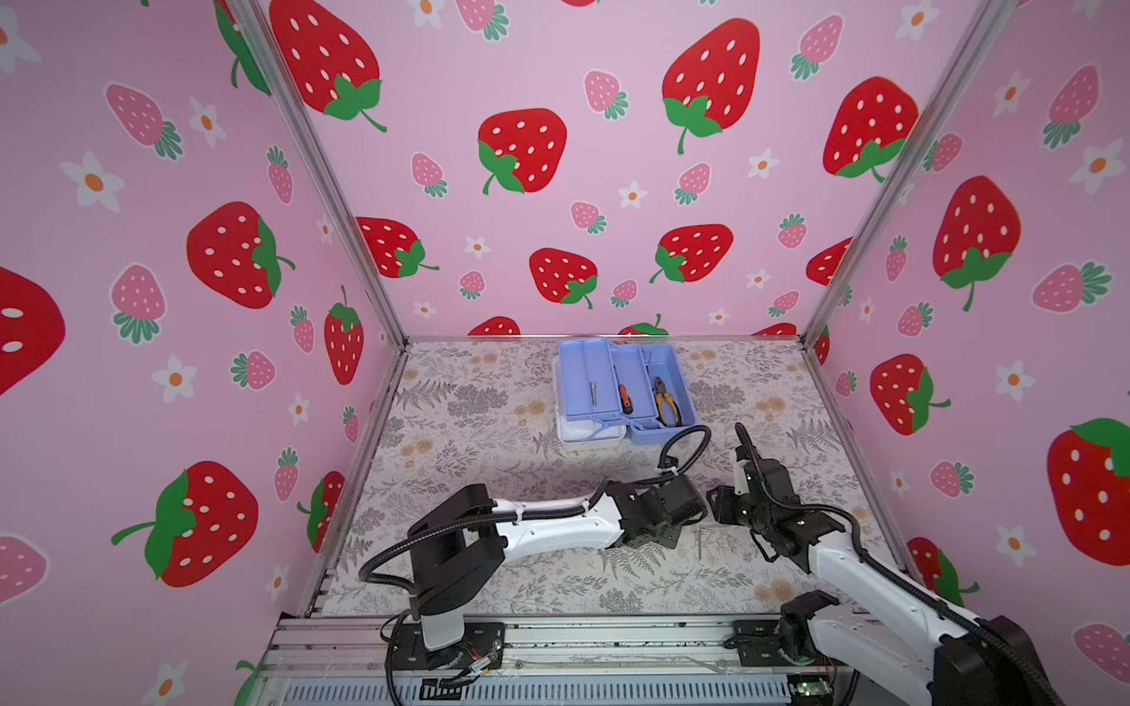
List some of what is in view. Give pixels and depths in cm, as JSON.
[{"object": "orange handled pliers", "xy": [662, 395], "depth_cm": 109.1}, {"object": "orange screwdriver long", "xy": [625, 396], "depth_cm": 100.2}, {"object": "aluminium base rail", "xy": [329, 662], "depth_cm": 74.3}]
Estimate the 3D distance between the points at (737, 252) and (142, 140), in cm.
107.8
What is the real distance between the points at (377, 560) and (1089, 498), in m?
0.874
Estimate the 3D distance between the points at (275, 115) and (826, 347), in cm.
137.8
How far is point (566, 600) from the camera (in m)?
0.809
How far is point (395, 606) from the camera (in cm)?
80.2
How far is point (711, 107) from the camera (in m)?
0.824
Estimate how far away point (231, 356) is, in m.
0.688
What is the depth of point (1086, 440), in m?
0.585
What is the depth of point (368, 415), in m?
1.122
